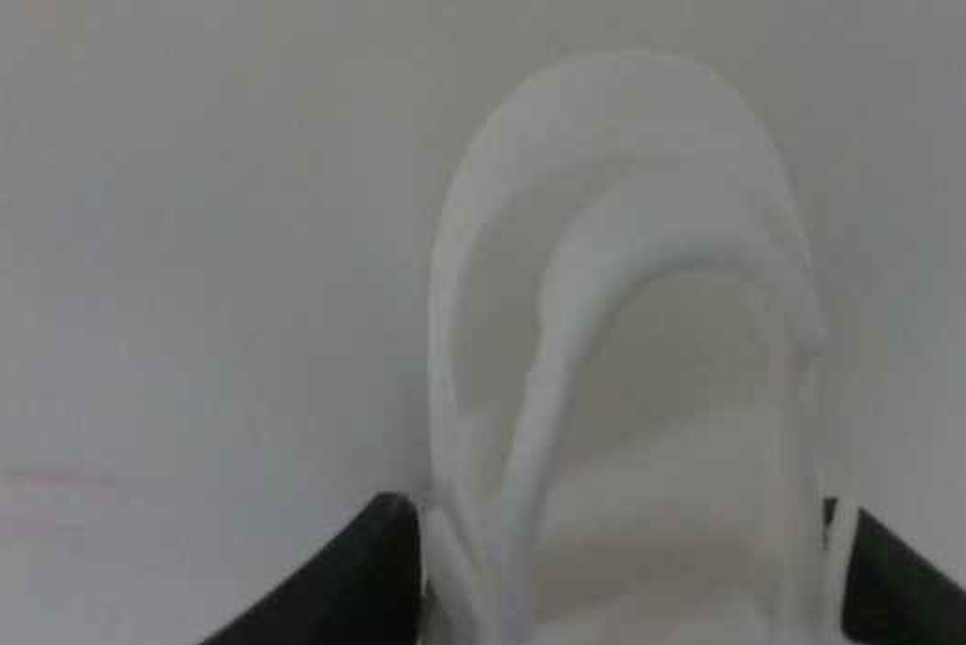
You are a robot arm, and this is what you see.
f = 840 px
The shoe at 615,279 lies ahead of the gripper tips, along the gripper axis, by 0.01 m.
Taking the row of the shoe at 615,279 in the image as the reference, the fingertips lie below it.
